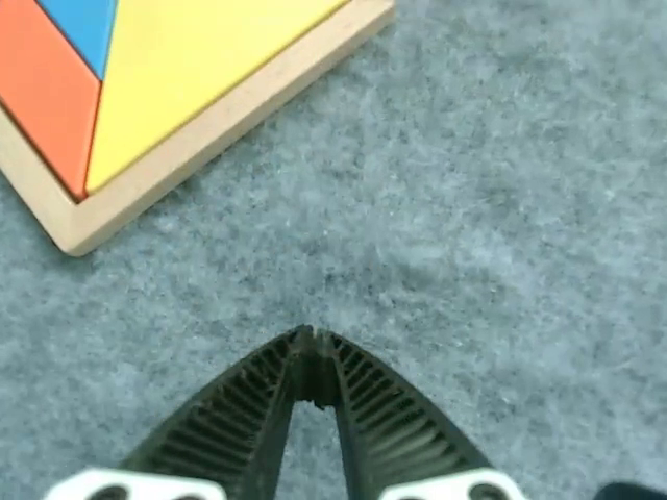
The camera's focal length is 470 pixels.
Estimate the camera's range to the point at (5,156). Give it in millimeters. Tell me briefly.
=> Depth: 133 mm.
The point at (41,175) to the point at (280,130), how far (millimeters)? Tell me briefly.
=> Just about 69 mm.
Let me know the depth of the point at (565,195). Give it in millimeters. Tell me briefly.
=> 140 mm, roughly.
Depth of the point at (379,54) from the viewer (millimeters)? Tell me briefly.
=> 147 mm from the camera.
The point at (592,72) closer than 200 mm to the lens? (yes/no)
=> Yes
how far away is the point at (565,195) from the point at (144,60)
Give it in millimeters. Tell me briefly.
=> My estimate is 129 mm.
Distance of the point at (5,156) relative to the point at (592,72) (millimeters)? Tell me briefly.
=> I get 176 mm.
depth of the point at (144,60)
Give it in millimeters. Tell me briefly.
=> The depth is 136 mm.
